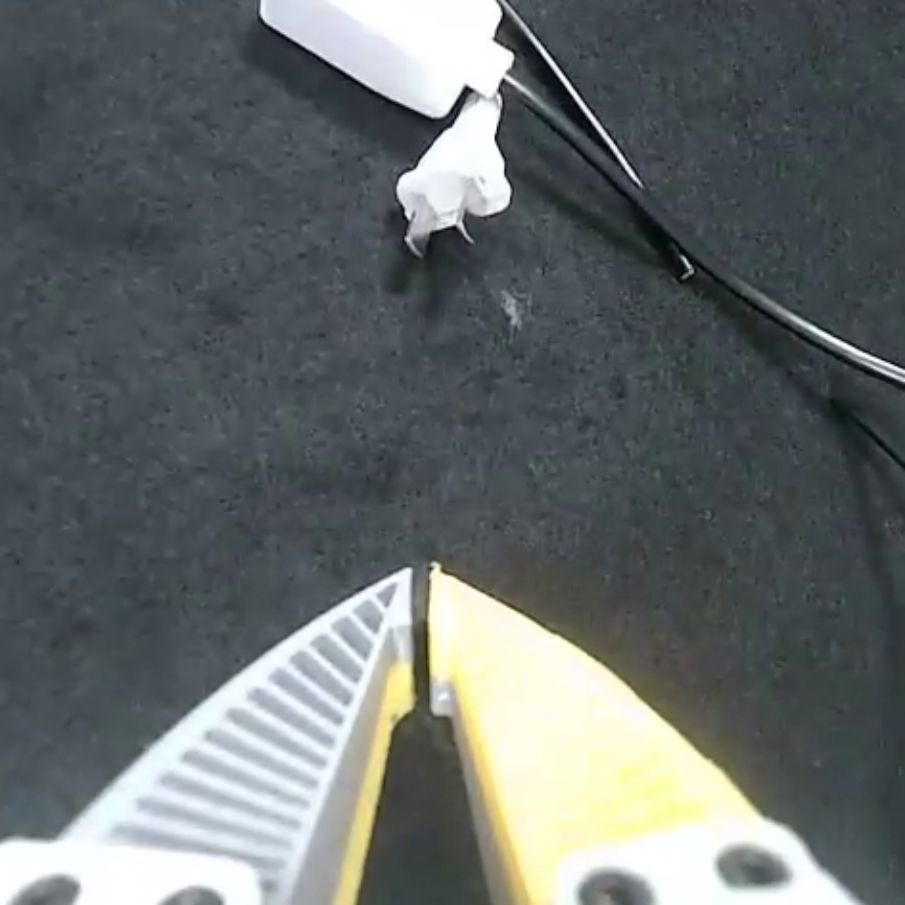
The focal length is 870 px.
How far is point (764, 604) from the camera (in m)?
0.20
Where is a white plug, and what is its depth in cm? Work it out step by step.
Pixel: (459, 181)
Endpoints: (428, 151), (499, 212)
Span in the image = √((499 − 428)² + (212 − 151)²) = 94 px
Real span ≈ 2.1 cm
Depth = focal length × real span ÷ span in the image = 870 × 2.1 ÷ 94 = 19.4 cm
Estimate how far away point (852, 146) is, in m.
0.27
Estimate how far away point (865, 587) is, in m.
0.21
